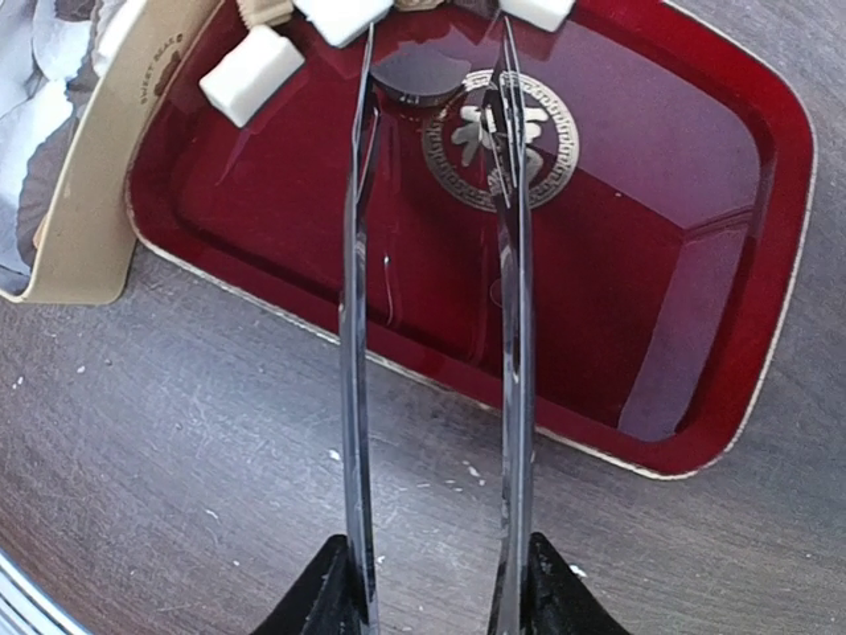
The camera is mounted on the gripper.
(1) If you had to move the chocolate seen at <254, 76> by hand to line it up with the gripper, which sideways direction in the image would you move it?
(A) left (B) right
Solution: (B) right
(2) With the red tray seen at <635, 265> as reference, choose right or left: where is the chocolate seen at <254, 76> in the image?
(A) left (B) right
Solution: (A) left
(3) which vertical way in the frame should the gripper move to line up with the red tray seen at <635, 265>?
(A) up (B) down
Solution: (A) up
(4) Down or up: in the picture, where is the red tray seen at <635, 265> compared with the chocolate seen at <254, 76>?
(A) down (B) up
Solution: (A) down
